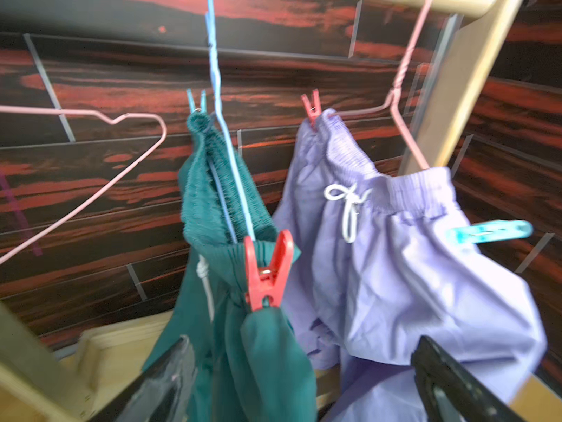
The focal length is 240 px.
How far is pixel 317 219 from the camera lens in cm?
36.4

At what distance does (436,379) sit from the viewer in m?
0.072

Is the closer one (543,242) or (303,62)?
(303,62)

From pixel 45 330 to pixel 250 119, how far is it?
1.713 feet

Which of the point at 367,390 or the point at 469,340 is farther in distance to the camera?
the point at 367,390

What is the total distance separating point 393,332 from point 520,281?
0.420ft

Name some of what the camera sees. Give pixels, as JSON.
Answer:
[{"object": "red clothespin", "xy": [267, 272]}, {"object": "blue hanger", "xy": [234, 168]}]

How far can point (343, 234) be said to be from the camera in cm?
27.7

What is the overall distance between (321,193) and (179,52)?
265 mm

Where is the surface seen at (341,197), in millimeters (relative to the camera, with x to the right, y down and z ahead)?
(77, -16, 285)

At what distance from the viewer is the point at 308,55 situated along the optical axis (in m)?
0.405

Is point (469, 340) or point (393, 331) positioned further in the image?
point (393, 331)

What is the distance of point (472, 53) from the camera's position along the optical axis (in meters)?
0.231

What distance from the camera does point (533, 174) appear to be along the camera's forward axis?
0.435 meters

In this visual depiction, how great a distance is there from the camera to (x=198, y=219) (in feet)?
0.711

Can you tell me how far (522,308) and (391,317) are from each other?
4.66 inches

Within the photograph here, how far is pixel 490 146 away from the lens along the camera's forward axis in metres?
0.493

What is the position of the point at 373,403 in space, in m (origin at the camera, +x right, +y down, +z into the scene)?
(0.115, 0.222, 0.280)
